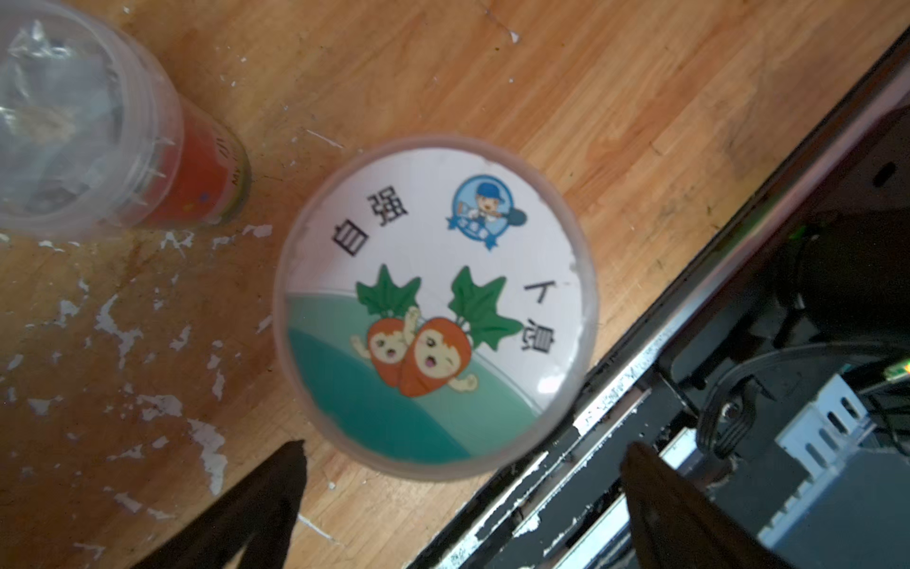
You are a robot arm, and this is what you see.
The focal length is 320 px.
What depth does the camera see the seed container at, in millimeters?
80
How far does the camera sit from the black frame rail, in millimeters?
172
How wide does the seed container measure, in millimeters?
82
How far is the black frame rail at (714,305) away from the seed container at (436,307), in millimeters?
171
